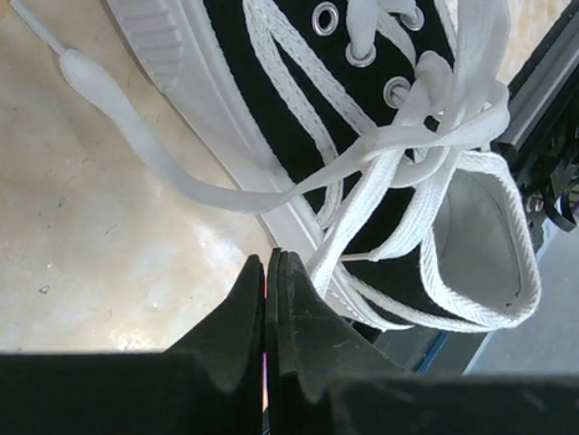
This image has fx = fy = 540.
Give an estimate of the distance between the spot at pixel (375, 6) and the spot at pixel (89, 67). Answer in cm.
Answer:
8.5 centimetres
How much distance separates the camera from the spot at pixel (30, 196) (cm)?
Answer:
15.7 centimetres
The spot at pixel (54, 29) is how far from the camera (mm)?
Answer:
147 millimetres
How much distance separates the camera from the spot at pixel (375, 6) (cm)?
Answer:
14.6 centimetres
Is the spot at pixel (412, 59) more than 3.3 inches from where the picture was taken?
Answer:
Yes
